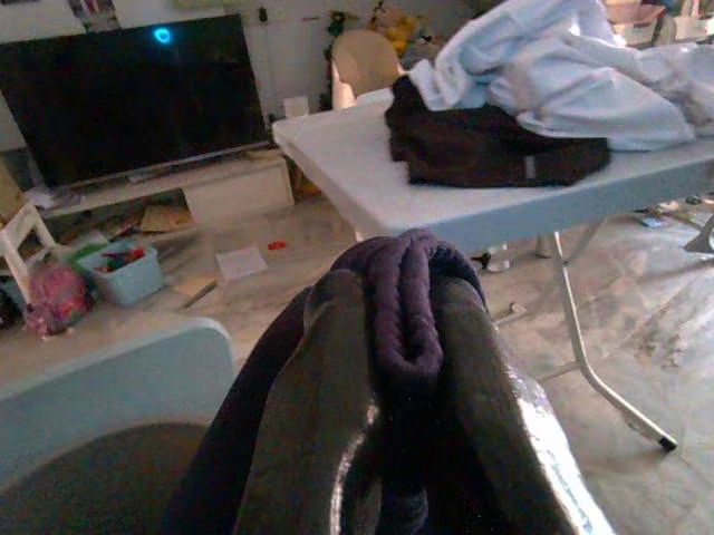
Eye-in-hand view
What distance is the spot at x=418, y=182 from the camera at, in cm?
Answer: 50.9 centimetres
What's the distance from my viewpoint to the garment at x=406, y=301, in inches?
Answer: 2.8 inches
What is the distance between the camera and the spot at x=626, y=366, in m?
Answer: 1.190 metres
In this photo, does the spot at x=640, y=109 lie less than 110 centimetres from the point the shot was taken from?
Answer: yes
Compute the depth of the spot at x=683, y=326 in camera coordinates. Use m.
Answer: 1.299 metres
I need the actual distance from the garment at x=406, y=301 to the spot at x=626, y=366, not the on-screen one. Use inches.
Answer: 52.8 inches
